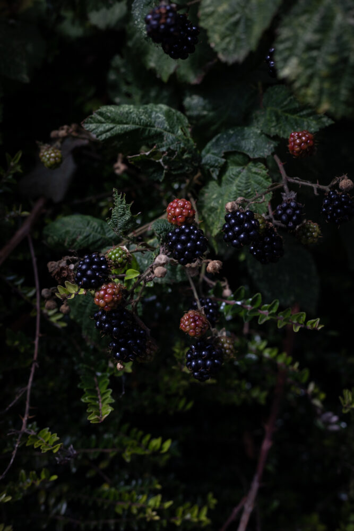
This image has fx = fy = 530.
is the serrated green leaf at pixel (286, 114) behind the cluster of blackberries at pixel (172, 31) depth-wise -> yes
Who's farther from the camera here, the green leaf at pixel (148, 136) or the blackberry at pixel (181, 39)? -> the green leaf
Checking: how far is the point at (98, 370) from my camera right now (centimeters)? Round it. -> 31 centimeters
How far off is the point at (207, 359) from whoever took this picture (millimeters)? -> 268 millimeters
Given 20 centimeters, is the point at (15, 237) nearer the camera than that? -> no
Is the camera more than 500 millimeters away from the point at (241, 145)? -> no
